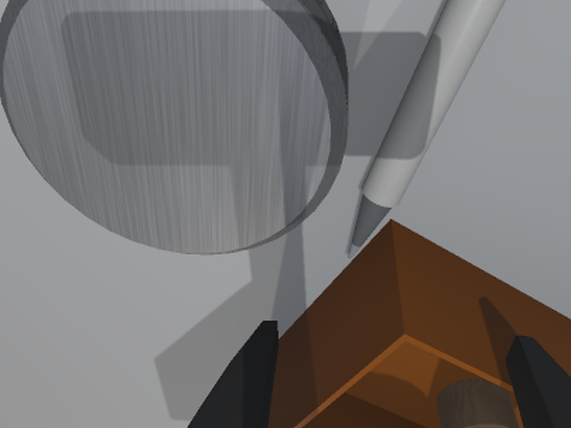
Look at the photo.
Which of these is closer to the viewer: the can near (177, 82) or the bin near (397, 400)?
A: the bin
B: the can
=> B
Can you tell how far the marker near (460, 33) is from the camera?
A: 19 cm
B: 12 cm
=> B
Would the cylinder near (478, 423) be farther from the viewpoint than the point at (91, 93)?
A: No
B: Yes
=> B
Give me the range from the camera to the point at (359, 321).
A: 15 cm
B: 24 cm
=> A
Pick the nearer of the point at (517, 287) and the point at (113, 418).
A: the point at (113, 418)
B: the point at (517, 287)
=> B
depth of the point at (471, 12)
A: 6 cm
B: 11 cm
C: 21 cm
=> B
